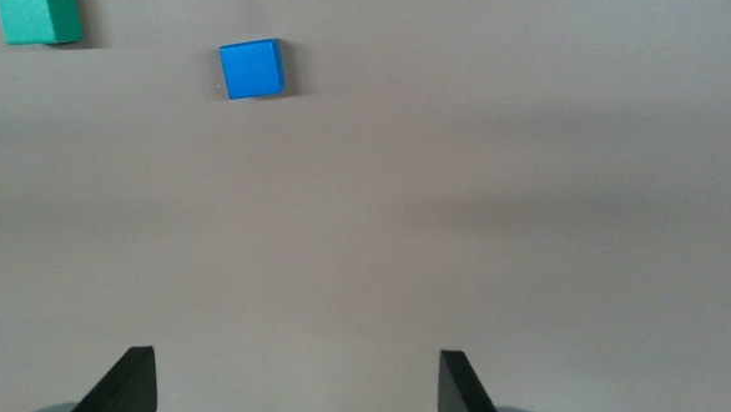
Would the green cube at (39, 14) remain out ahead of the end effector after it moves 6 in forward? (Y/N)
Y
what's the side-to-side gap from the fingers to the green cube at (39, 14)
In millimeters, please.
The left/right displacement of the green cube at (39, 14) relative to the tool tip is 256 mm left.
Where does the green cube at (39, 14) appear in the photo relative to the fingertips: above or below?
In the photo, the green cube at (39, 14) is above the fingertips.
